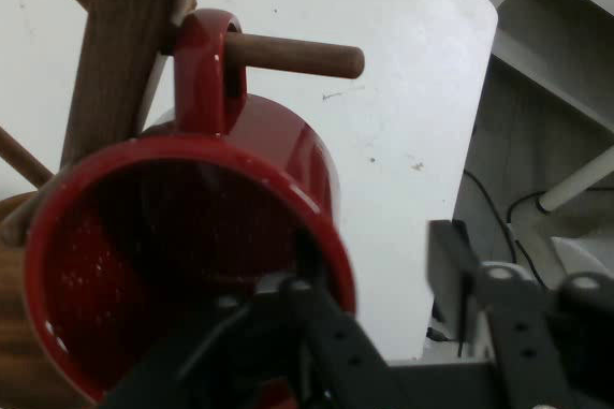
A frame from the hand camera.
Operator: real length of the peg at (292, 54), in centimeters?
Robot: 4.1
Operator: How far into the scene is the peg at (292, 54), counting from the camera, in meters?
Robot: 0.192
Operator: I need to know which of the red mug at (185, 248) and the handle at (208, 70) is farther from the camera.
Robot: red mug
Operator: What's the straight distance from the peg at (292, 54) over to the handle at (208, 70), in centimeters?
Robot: 2.6
